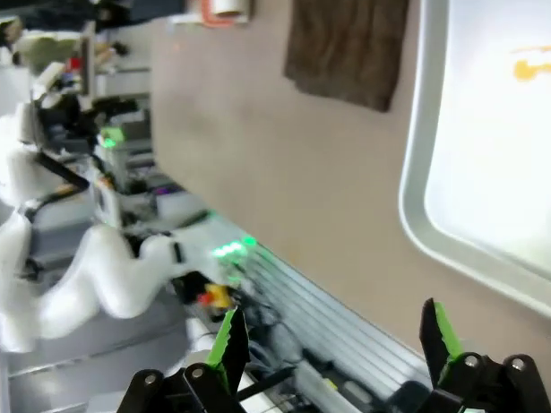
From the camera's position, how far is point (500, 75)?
0.206 metres

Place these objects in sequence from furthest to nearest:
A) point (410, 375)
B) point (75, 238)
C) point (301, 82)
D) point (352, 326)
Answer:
point (75, 238) > point (352, 326) > point (410, 375) > point (301, 82)

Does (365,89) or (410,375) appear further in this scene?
(410,375)

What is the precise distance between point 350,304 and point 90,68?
1.920 m

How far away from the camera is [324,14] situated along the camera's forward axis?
32.0 cm

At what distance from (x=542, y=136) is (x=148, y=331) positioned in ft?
13.038

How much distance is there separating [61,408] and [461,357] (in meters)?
3.822

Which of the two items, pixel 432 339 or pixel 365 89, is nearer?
pixel 432 339

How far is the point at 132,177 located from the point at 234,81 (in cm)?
183.8

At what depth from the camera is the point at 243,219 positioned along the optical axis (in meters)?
0.565

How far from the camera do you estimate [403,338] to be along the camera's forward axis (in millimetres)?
337

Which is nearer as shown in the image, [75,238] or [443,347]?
[443,347]

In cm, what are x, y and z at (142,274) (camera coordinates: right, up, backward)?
(-30.9, -15.7, -70.9)

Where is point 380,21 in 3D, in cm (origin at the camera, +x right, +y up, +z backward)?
(10.1, 17.8, -27.0)

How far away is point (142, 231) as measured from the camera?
85.29 inches

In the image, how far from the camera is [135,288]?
27.51 inches

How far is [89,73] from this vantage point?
5.254 feet

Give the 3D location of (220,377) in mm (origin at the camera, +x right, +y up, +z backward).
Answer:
(-16, -51, -87)

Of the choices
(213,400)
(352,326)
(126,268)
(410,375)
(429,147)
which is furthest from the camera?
(126,268)

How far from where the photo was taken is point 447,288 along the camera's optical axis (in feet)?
0.936

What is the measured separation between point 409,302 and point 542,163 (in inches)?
7.93

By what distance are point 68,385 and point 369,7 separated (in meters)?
3.906

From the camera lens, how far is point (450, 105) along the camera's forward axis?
9.82 inches
